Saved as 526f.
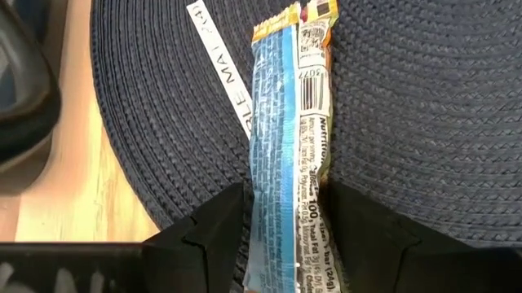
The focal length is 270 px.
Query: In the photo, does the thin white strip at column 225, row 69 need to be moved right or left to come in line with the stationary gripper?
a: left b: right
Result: b
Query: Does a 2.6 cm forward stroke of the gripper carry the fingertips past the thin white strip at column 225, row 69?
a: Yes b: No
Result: b
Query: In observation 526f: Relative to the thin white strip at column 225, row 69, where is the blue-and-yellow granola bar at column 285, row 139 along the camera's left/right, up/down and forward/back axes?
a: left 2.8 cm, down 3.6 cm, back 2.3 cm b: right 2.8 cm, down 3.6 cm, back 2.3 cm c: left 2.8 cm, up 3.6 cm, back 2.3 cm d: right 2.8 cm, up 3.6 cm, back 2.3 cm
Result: b
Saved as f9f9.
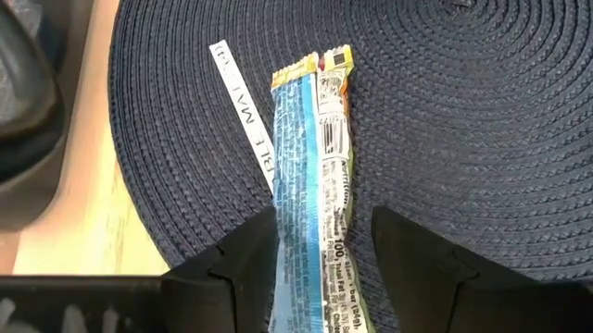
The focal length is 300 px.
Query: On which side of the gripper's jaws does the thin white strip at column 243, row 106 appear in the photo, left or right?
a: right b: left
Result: b
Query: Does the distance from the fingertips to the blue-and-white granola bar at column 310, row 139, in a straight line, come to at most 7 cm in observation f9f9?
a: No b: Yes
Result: b
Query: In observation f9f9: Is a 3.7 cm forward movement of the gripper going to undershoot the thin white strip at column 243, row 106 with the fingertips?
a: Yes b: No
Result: a
